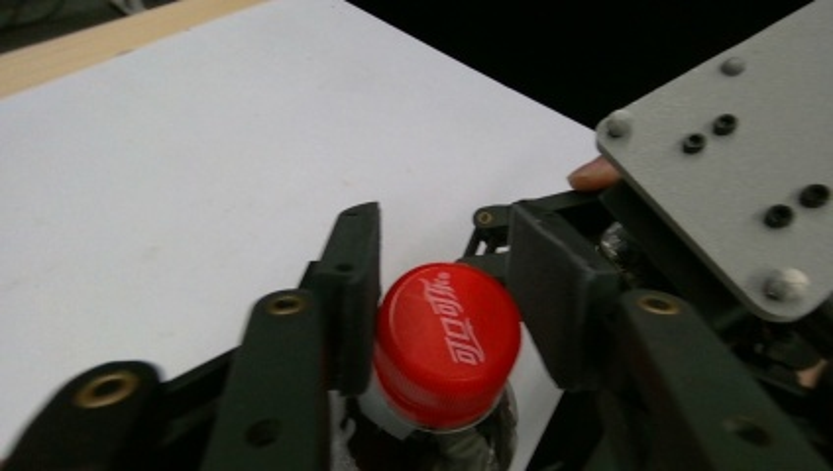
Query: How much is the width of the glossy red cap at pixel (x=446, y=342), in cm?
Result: Roughly 3.0 centimeters
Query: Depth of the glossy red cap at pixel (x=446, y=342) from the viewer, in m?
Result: Roughly 0.088 meters
